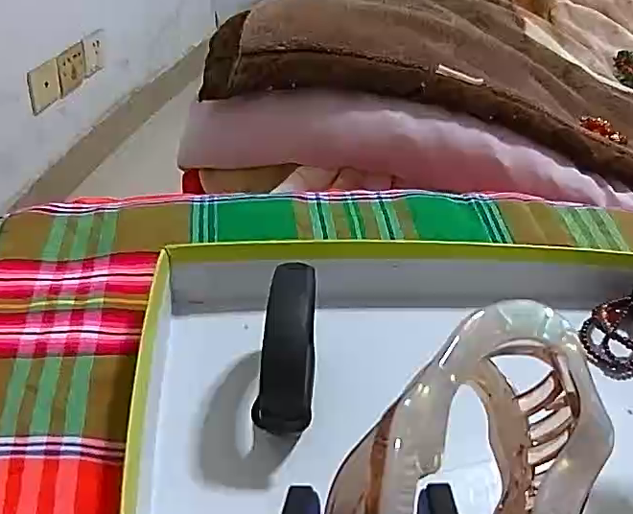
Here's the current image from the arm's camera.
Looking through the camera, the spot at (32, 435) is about 21 centimeters away.
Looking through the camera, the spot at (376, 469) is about 10 centimeters away.
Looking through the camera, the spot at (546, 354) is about 11 centimeters away.
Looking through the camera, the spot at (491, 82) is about 49 centimeters away.
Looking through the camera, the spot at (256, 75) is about 48 centimeters away.
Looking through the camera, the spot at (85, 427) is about 22 centimeters away.
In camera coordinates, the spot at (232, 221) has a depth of 32 centimeters.
